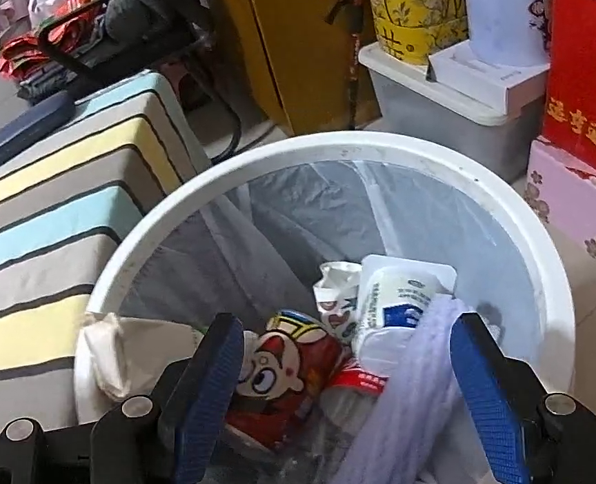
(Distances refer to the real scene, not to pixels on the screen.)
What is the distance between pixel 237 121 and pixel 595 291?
3.102ft

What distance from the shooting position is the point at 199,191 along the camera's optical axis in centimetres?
25.8

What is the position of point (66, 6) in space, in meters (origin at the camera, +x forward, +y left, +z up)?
(0.945, 0.682, 0.650)

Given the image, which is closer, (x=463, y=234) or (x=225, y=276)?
(x=463, y=234)

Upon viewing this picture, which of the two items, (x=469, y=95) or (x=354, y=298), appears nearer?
(x=354, y=298)

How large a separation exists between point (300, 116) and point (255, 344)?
2.761 ft

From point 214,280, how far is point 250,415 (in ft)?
0.316

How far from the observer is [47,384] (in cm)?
20.2

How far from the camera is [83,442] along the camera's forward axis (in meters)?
0.072

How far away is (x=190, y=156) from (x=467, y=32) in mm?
664

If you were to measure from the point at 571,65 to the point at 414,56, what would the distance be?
344mm

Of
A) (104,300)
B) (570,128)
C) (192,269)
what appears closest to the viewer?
(104,300)

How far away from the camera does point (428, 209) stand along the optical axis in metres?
0.242

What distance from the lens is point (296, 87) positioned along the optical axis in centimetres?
95.2

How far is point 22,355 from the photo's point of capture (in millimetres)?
221

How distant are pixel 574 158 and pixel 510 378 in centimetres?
73.3

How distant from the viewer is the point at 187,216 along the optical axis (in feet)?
0.849

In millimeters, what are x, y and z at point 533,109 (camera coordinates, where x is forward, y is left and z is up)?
(671, -433, 244)

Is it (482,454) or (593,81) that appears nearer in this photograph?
(482,454)

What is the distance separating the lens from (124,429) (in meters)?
0.072

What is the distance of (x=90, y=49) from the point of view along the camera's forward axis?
80.2 cm

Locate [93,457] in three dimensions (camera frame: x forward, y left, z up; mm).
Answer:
(64, 38, -39)

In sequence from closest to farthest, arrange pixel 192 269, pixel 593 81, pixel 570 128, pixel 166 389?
1. pixel 166 389
2. pixel 192 269
3. pixel 593 81
4. pixel 570 128
